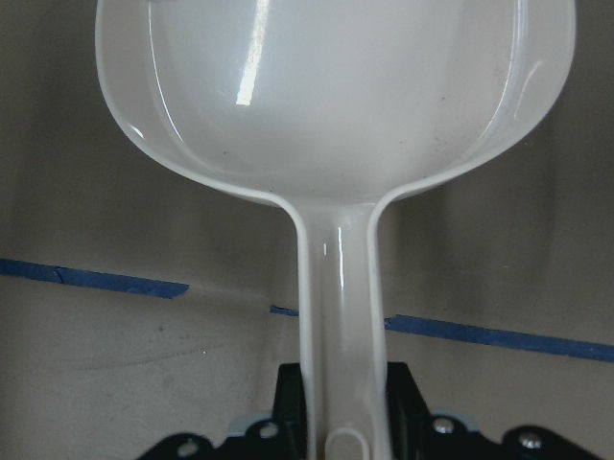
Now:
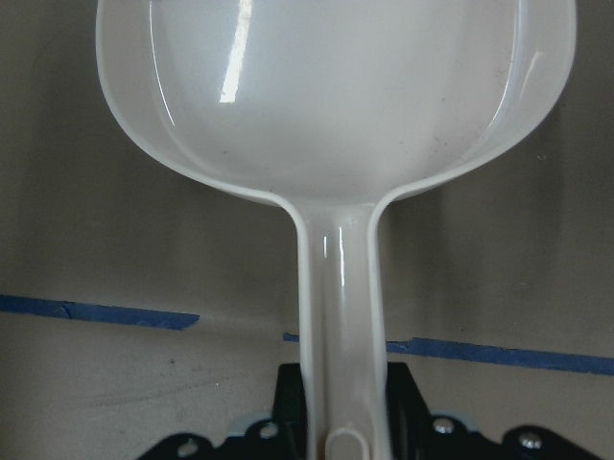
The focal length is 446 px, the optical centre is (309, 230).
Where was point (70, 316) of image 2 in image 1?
[62, 281]
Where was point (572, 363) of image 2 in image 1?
[550, 346]
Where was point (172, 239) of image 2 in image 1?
[164, 209]
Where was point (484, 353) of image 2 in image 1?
[464, 332]
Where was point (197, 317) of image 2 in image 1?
[186, 287]
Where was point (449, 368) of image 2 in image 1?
[430, 345]
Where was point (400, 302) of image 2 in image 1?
[386, 279]
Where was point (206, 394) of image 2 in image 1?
[193, 362]
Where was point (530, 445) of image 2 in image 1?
on the gripper
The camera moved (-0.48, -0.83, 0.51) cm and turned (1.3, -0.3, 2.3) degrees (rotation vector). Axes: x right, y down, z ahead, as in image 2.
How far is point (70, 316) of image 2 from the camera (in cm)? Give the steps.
Match in image 1: (62, 281)
Lens distortion: small
Corrected for the turn = (62, 281) rotated by (-1.3, 0.3, -2.3) degrees = (67, 301)
Disparity in y = 301 - 316 = -15 px
Pixels from centre = 301 - 230 = 71 px
Depth = (focal length × move down - pixels from centre × move ahead) / disparity = (446 × (-0.83) - 71 × 0.51) / (-15) = (-370.18 - 36.21) / (-15) = -406.39 / (-15) = 27.1 cm
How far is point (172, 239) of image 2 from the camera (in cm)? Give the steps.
Match in image 1: (164, 209)
Lens distortion: small
Corrected for the turn = (164, 209) rotated by (-1.3, 0.3, -2.3) degrees = (166, 225)
Disparity in y = 225 - 239 = -14 px
Pixels from centre = 225 - 230 = -5 px
Depth = (focal length × move down - pixels from centre × move ahead) / disparity = (446 × (-0.83) - (-5) × 0.51) / (-14) = (-370.18 - (-2.55)) / (-14) = -367.63 / (-14) = 26.3 cm
